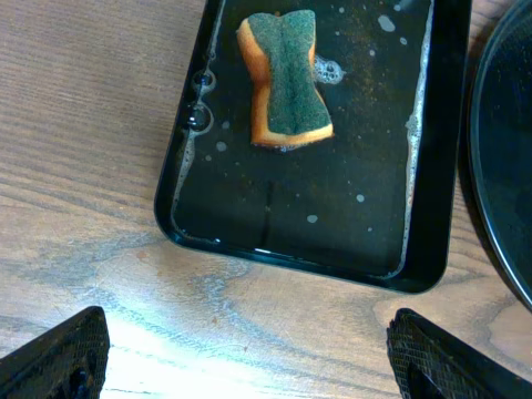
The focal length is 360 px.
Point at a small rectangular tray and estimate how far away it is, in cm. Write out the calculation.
Location: (330, 208)
Endpoints: (178, 119), (457, 148)
Apparent size = √((457 − 178)² + (148 − 119)²) = 281 px
Real size ≈ 19.2 cm
Distance from the camera = focal length × real size / apparent size = 360 × 19.2 / 281 = 24.6 cm
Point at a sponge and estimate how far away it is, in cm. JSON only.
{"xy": [292, 123], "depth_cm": 23.8}
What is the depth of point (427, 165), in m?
0.266
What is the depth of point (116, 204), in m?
0.238
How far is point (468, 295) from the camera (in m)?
0.269
